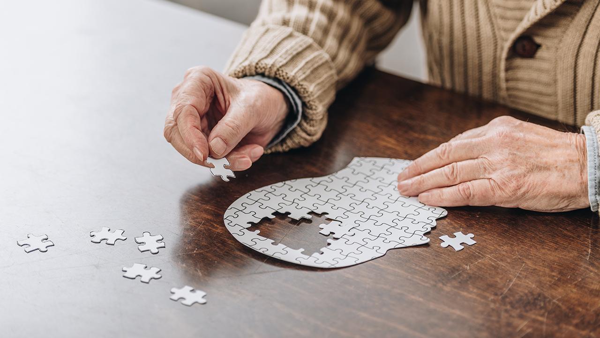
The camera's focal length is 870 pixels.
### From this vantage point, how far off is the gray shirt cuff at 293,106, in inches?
32.7 inches.

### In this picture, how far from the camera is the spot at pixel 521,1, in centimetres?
87.1 centimetres.

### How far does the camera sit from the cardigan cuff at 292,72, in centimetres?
82.4 centimetres.

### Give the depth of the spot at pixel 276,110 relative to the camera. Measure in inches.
31.9 inches.

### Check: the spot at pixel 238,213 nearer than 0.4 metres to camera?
No.

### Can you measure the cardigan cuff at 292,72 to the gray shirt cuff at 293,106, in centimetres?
3.3 centimetres.

